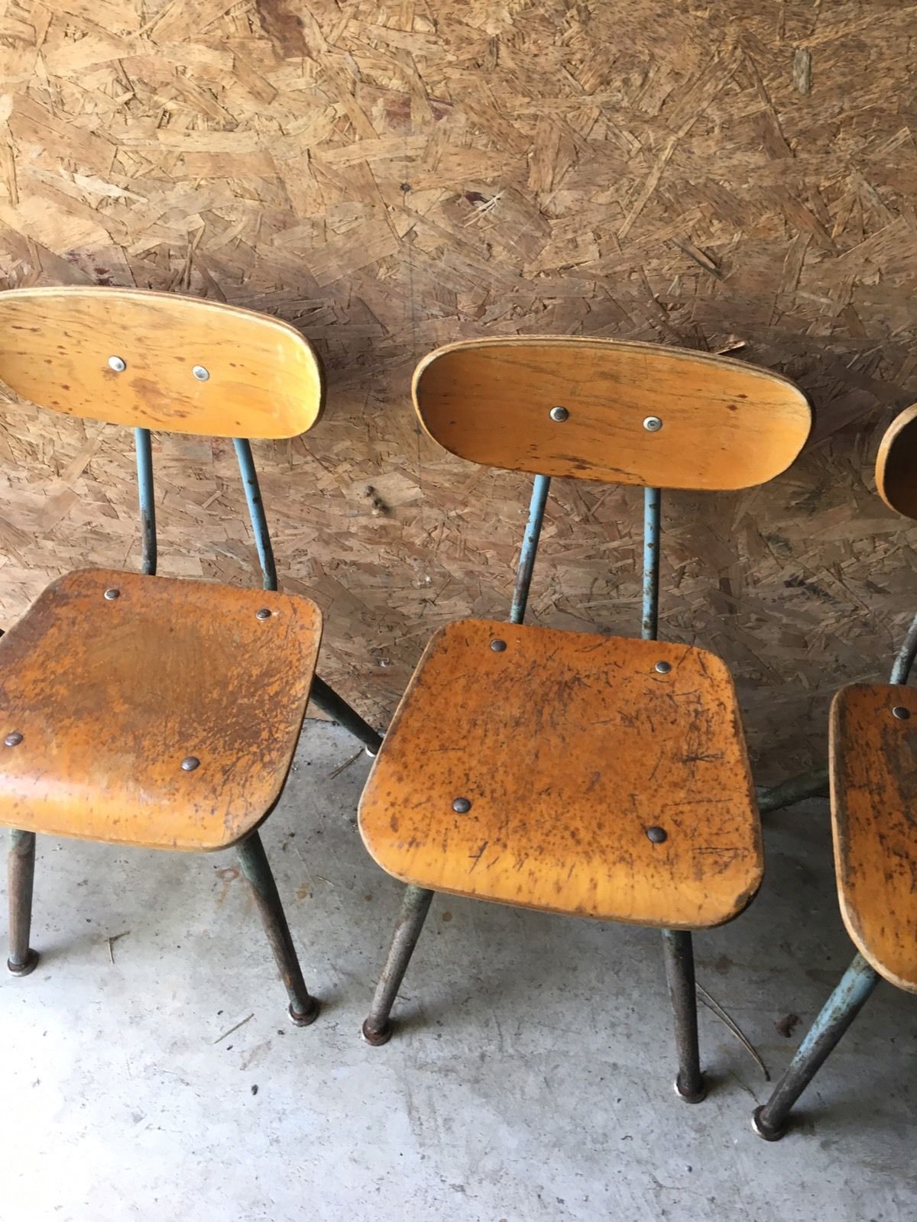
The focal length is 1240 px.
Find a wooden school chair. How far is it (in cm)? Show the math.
Location: (580, 704)
Endpoints: (617, 344), (678, 1089)
Size in pixels = √((678 - 617)² + (1089 - 344)²) = 747 px
True size ≈ 61.4 cm
Depth = focal length × true size / size in pixels = 1240 × 61.4 / 747 = 101.9 cm
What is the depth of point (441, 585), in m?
1.274
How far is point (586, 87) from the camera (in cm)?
94.4
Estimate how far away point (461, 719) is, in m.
1.045
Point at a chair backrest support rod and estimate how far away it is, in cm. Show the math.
Location: (651, 562)
Endpoints: (649, 639), (652, 488)
Size in pixels = √((652 - 649)² + (639 - 488)²) = 151 px
True size ≈ 13.4 cm
Depth = focal length × true size / size in pixels = 1240 × 13.4 / 151 = 110.0 cm
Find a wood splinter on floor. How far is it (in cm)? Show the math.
Location: (733, 1028)
Endpoints: (696, 984), (769, 1081)
Size in pixels = √((769 - 696)² + (1081 - 984)²) = 121 px
True size ≈ 11.8 cm
Depth = focal length × true size / size in pixels = 1240 × 11.8 / 121 = 120.9 cm
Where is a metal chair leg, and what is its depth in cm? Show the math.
Location: (816, 1048)
Endpoints: (759, 1136), (867, 964)
Size in pixels = √((867 - 759)² + (1136 - 964)²) = 203 px
True size ≈ 16.8 cm
Depth = focal length × true size / size in pixels = 1240 × 16.8 / 203 = 102.6 cm
